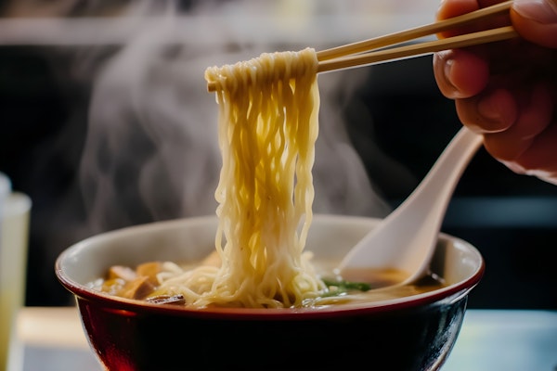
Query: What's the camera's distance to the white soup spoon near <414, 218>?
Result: 43.6cm
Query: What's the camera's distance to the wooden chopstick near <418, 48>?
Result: 35.7cm
